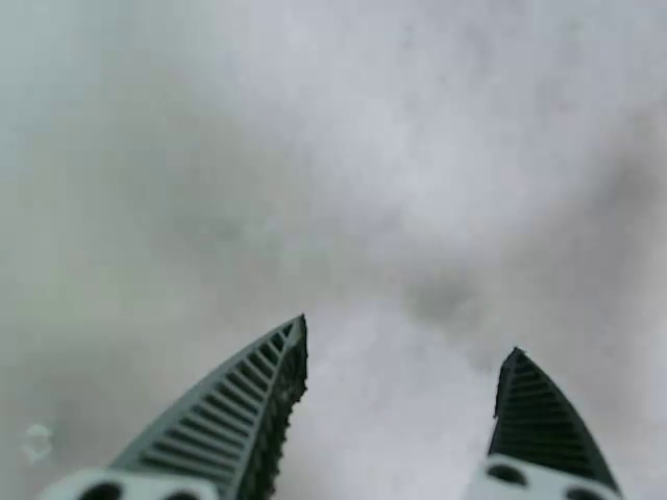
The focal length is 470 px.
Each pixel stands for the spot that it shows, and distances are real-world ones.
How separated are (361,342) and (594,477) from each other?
0.07 metres

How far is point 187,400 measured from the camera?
0.308 ft

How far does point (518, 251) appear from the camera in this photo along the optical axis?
0.13m

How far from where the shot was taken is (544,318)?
0.14 metres

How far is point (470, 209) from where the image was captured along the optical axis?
0.432 ft

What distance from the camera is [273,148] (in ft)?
0.44

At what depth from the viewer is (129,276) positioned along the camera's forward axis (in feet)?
0.46

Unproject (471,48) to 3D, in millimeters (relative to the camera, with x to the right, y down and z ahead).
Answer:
(39, -52, 126)

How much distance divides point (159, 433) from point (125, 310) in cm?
6.6

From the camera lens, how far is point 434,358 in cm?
13.9

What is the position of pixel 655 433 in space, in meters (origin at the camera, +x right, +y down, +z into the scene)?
(0.097, 0.056, 0.138)

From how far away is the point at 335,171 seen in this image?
0.436 ft

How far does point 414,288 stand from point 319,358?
0.04 meters

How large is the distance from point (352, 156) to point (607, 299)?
0.08 meters

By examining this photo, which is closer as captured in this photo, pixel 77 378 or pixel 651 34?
pixel 651 34

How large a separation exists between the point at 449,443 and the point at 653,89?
11.3 centimetres

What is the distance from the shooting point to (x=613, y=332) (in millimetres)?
134

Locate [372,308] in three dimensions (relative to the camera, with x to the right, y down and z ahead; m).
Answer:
(0.015, 0.019, 0.138)

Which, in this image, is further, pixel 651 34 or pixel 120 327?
pixel 120 327
